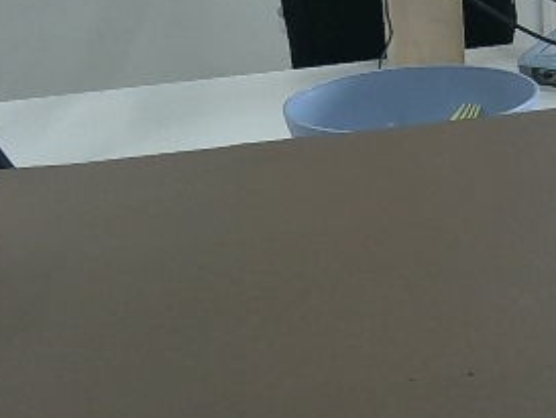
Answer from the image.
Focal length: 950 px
**Camera-wise, point [335, 196] or point [322, 380], which is closer?
[A] point [335, 196] [B] point [322, 380]**
B

**Which is closest to the camera between point [180, 113] and point [86, 361]?
[A] point [180, 113] [B] point [86, 361]**
B

**is point [165, 96] nearer to camera compared to point [143, 398]
[A] No [B] Yes**
A

**I'd like the distance from the camera to point [544, 278].
[A] 0.637 m [B] 0.400 m [C] 1.015 m**
B

**I need the actual distance from point [335, 196] to point [322, 380], not the on-screen one.
[A] 0.189 m [B] 0.375 m [C] 0.266 m [D] 0.529 m**
A

